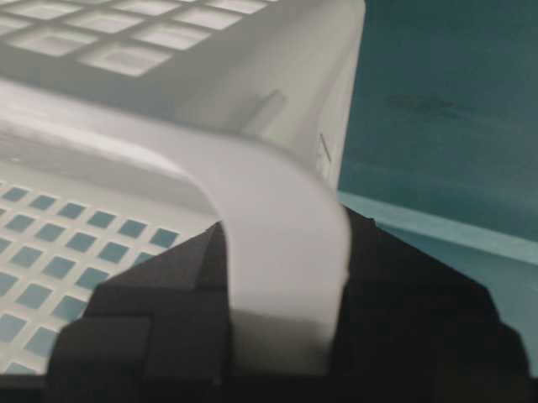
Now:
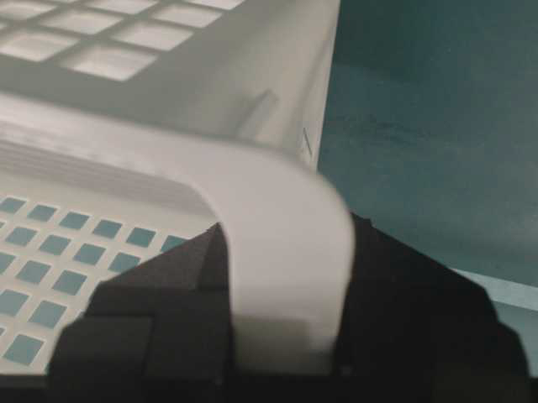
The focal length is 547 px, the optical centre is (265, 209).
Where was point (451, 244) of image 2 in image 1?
[500, 210]
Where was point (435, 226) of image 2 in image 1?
[486, 193]
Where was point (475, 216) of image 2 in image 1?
[522, 184]
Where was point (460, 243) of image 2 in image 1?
[507, 209]
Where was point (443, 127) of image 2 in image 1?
[500, 105]
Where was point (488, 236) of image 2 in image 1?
[533, 202]
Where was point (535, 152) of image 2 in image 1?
out of view
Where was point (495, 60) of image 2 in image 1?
out of view
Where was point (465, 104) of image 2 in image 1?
[520, 86]
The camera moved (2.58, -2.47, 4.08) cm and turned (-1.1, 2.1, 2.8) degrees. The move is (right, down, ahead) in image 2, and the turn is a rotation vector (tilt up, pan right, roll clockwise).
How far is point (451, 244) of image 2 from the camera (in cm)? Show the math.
Match in image 1: (500, 210)
Lens distortion: small
Corrected for the turn = (500, 210) rotated by (1.1, -2.1, -2.8) degrees = (476, 189)
Shift in y = 189 - 244 = -55 px
Pixels from centre = 189 - 209 = -20 px
Depth = (focal length * move down - pixels from centre * move ahead) / shift = (547 * (-2.47) - (-20) * 4.08) / (-55) = (-1351.09 - (-81.6)) / (-55) = -1269.49 / (-55) = 23.1 cm
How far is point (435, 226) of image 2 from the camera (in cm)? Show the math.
Match in image 1: (486, 193)
Lens distortion: small
Corrected for the turn = (486, 193) rotated by (1.1, -2.1, -2.8) degrees = (462, 173)
Shift in y = 173 - 226 = -53 px
Pixels from centre = 173 - 209 = -36 px
Depth = (focal length * move down - pixels from centre * move ahead) / shift = (547 * (-2.47) - (-36) * 4.08) / (-53) = (-1351.09 - (-146.88)) / (-53) = -1204.21 / (-53) = 22.7 cm
